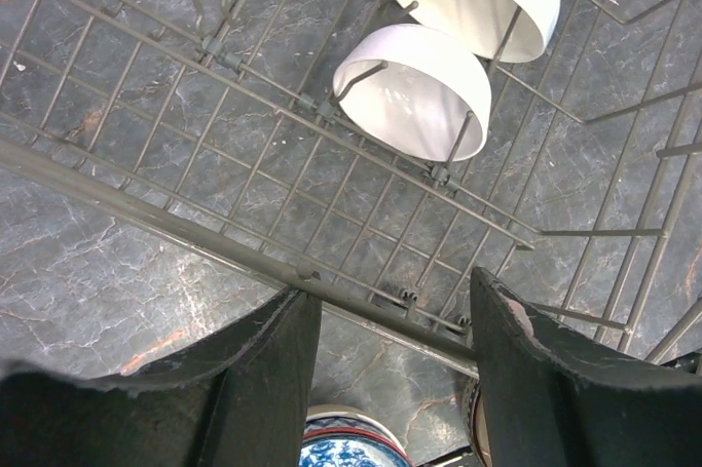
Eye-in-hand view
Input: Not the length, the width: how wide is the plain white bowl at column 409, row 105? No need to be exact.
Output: 9 centimetres.
